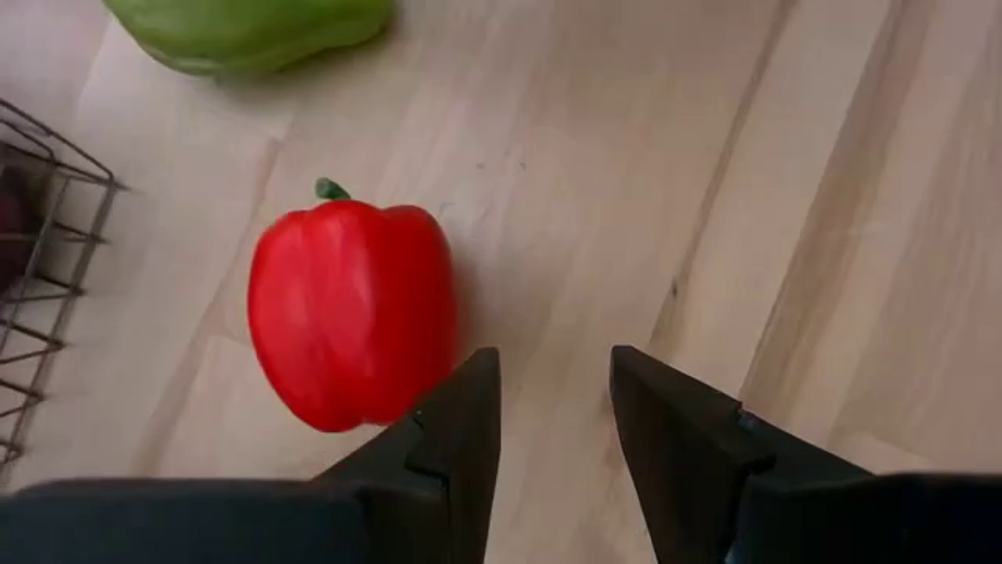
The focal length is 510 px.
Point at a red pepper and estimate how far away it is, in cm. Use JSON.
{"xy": [349, 292], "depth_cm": 16.0}
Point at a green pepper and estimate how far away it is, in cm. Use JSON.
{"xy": [213, 38], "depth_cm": 18.6}
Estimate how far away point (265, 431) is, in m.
0.230
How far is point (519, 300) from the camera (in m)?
0.230
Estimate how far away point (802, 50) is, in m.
0.229
